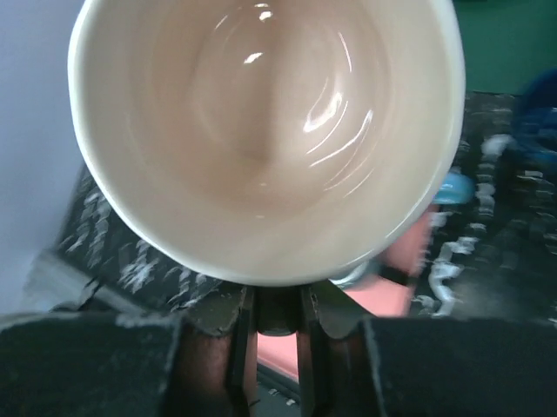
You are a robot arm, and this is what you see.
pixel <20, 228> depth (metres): 0.68
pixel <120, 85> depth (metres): 0.09
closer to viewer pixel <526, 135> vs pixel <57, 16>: pixel <526, 135>
